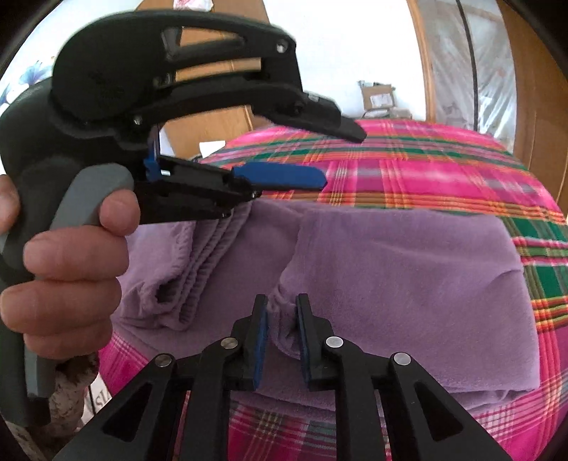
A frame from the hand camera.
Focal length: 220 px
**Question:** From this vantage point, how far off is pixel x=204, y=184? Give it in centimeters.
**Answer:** 11.2 cm.

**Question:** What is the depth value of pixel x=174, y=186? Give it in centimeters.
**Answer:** 10.3 cm.

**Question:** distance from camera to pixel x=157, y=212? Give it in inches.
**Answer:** 4.4 in.

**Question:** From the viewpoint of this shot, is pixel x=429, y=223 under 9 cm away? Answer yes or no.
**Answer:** No.

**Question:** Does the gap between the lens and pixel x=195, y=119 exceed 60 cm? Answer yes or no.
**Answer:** Yes.

